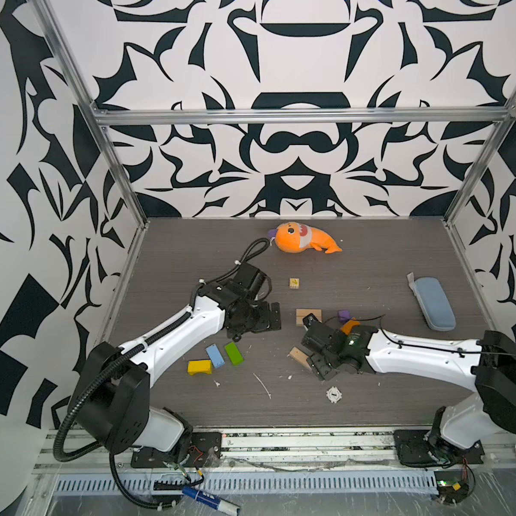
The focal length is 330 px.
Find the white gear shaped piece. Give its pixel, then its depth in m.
(333, 394), 0.833 m
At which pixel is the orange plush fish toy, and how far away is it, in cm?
(288, 237), 107.3 cm
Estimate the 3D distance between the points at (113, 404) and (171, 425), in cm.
23.2
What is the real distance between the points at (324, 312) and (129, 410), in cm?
64.4
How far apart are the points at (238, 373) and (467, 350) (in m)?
0.583
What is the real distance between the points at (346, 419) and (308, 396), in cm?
10.4
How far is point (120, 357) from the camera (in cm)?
43.1
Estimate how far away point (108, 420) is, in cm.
42.2
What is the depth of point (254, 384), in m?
0.855
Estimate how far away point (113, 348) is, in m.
0.454
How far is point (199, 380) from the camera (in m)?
0.853
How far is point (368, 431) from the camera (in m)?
0.787
